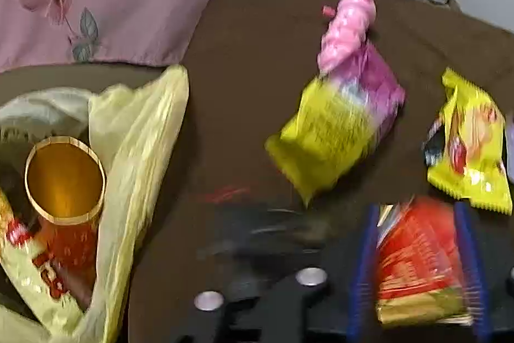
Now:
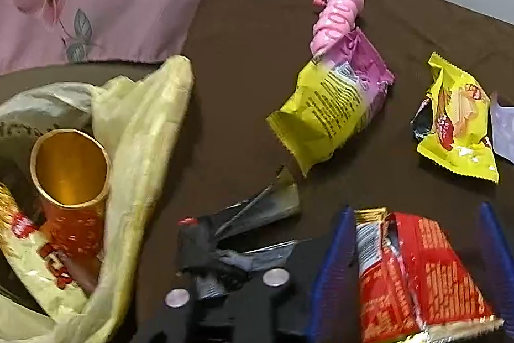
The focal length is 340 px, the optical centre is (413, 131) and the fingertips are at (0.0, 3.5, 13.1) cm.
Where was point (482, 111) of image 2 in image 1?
[497, 133]
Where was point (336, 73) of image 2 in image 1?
[344, 92]
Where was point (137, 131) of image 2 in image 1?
[132, 147]
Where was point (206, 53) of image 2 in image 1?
[209, 65]
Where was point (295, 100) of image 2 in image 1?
[298, 123]
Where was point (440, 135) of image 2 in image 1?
[452, 160]
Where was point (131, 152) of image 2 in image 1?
[125, 169]
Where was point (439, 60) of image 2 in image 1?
[452, 77]
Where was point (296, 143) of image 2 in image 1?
[297, 169]
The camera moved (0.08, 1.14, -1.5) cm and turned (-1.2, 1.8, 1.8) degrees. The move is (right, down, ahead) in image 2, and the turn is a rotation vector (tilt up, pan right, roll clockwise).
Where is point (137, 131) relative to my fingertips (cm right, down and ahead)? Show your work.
Match in image 1: (132, 147)
Lens distortion: too large to triangulate
Estimated depth ≈ 15.1 cm
Right of the camera ≈ -16.2 cm
Down from the camera ≈ 0.0 cm
From the fingertips = (right, down, depth) − fingertips = (-16.2, 0.0, 15.1) − (0.0, 3.5, 13.1) = (-16.2, -3.5, 2.0) cm
Between the fingers? no
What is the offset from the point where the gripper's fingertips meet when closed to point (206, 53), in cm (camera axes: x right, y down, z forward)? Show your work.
Match in image 1: (209, 65)
Lens distortion: too large to triangulate
Estimated depth ≈ 22.4 cm
Right of the camera ≈ -16.0 cm
Down from the camera ≈ -6.0 cm
From the fingertips = (right, down, depth) − fingertips = (-16.0, -6.0, 22.4) − (0.0, 3.5, 13.1) = (-16.0, -9.5, 9.3) cm
Between the fingers? no
